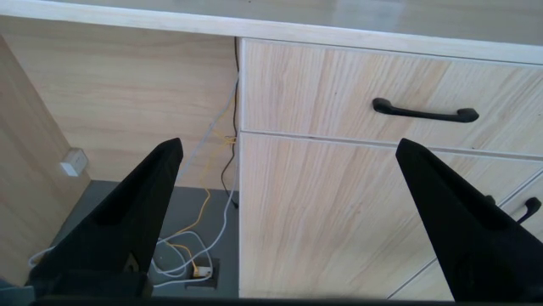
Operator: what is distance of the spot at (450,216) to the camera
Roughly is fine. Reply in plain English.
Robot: The camera depth at the spot at (450,216) is 10 centimeters.
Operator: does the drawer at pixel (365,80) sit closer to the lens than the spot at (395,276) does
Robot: yes
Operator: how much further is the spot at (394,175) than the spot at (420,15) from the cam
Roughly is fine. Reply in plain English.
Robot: The depth gap between the spot at (420,15) and the farther spot at (394,175) is 11 centimeters.
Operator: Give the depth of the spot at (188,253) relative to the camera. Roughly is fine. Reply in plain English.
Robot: In camera coordinates, the spot at (188,253) has a depth of 113 centimeters.
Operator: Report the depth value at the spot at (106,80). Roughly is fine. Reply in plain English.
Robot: The camera's distance to the spot at (106,80) comes out to 93 centimeters.
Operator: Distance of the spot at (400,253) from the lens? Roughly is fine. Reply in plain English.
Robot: In this image, the depth of the spot at (400,253) is roughly 62 centimeters.
